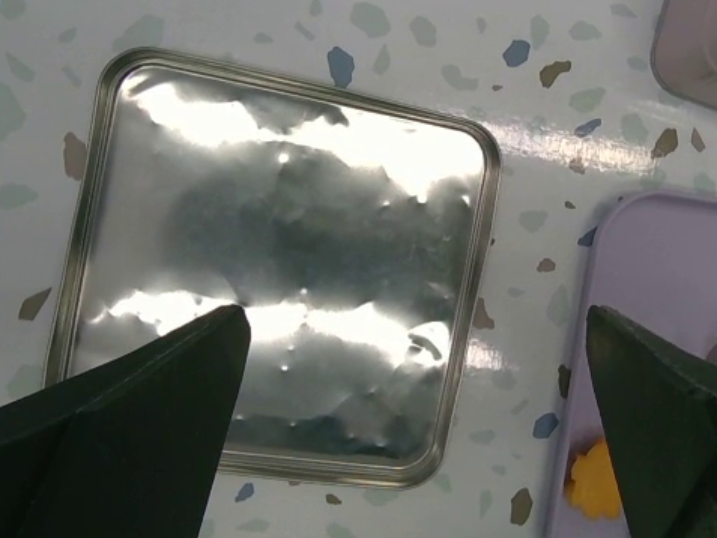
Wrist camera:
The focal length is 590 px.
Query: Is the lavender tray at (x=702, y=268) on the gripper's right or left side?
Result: right
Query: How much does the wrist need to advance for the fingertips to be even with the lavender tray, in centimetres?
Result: about 11.4 cm
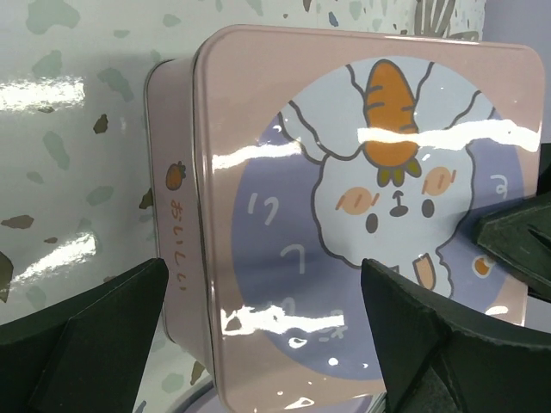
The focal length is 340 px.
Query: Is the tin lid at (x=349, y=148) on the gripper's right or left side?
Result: right
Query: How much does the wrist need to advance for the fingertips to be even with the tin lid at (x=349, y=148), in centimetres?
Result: about 3.8 cm
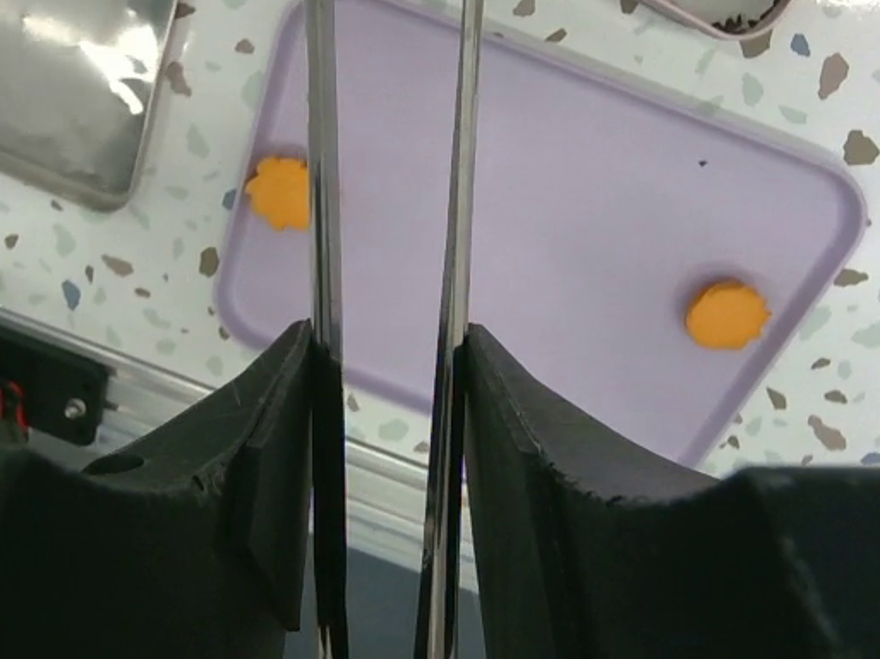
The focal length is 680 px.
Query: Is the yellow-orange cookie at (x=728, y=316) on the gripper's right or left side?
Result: right
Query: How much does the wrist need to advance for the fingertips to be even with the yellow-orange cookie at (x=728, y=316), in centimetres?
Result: about 11.9 cm
